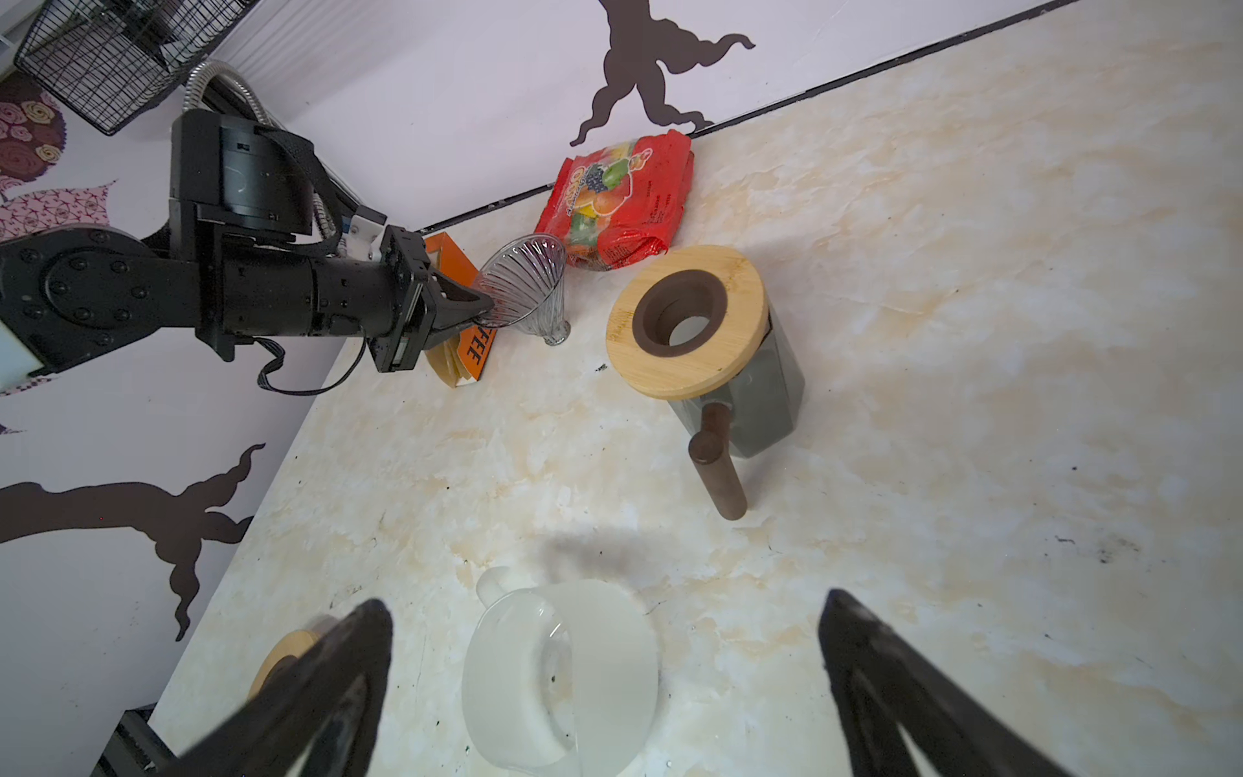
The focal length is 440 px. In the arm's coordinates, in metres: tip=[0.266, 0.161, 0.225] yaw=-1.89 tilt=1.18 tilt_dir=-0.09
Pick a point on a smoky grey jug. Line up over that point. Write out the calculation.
Smoky grey jug: pixel (766, 397)
Going straight down, the gripper lands at: (787, 680)
Gap right in the picture ~ 0.034 m (measured parallel to the ground, though from here the point appears left of the landing spot)
Gap up in the picture ~ 0.130 m
Picture right, in the arm's axes = (cos(yaw), sin(yaw)) = (cos(-1.89), sin(-1.89)) = (-0.314, -0.949)
Picture up, in the arm's axes = (-sin(yaw), cos(yaw)) = (0.949, -0.314)
Move = gap right * picture right + gap up * picture up = 0.034 * (-0.314, -0.949) + 0.130 * (0.949, -0.314) = (0.113, -0.073) m
Target = tip + move = (0.266, 0.161) + (0.113, -0.073) = (0.379, 0.088) m
Distance to move = sqrt(0.113**2 + (-0.073)**2) = 0.135 m
Lined up before the move (within 0.02 m)? 0.135 >= 0.02, so no
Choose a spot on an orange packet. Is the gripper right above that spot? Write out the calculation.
Orange packet: pixel (465, 350)
Going straight down, the gripper lands at: (787, 680)
Gap right in the picture ~ -0.259 m
Gap up in the picture ~ 0.293 m
Picture right, in the arm's axes = (cos(yaw), sin(yaw)) = (cos(-1.89), sin(-1.89)) = (-0.314, -0.949)
Picture up, in the arm's axes = (-sin(yaw), cos(yaw)) = (0.949, -0.314)
Move = gap right * picture right + gap up * picture up = -0.259 * (-0.314, -0.949) + 0.293 * (0.949, -0.314) = (0.359, 0.154) m
Target = tip + move = (0.266, 0.161) + (0.359, 0.154) = (0.625, 0.315) m
Distance to move = sqrt(0.359**2 + 0.154**2) = 0.391 m
Lined up (within 0.02 m)? 0.391 >= 0.02, so no
